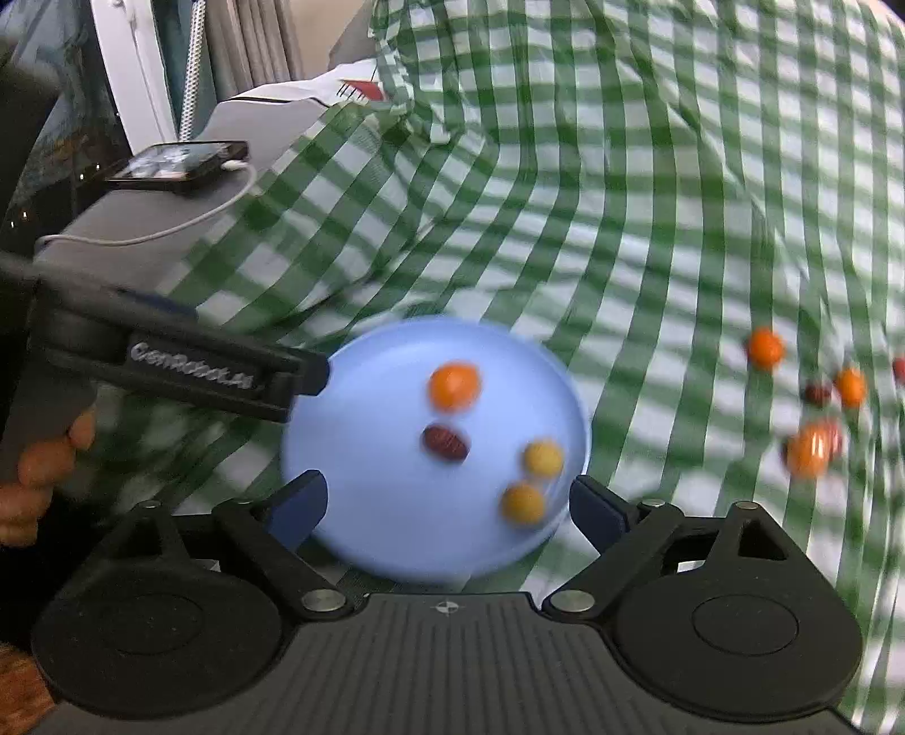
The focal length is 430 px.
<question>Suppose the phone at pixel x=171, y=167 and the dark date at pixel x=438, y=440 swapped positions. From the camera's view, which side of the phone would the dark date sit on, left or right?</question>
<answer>left</answer>
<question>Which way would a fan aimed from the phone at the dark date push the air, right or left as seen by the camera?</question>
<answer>right</answer>
